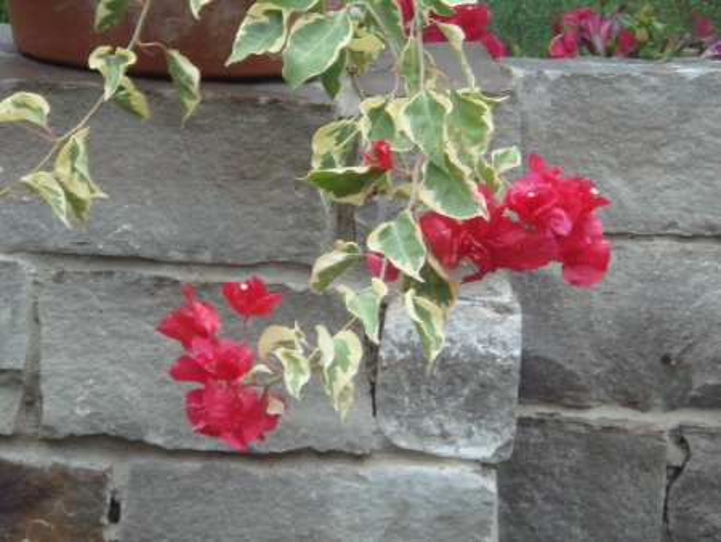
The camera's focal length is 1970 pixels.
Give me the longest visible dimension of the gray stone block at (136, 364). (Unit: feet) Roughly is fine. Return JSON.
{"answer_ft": 1}
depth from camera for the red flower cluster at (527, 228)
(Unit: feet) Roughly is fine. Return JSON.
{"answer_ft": 5}
